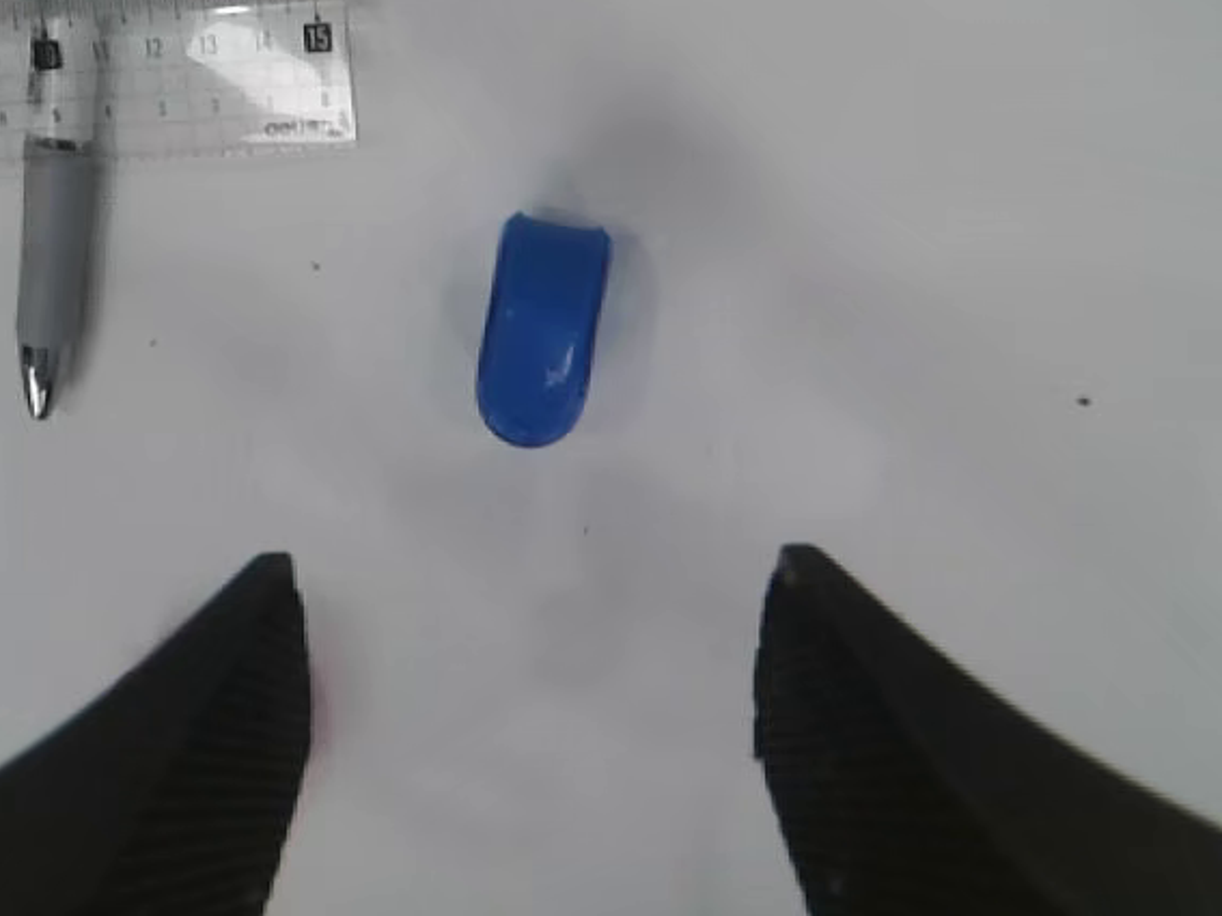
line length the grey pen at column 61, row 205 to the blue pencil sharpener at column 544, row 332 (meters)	0.098
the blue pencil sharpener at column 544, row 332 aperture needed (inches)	0.7
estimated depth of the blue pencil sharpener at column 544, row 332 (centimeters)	17.7
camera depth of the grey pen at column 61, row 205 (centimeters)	20.1
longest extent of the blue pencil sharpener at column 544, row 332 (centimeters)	4.0
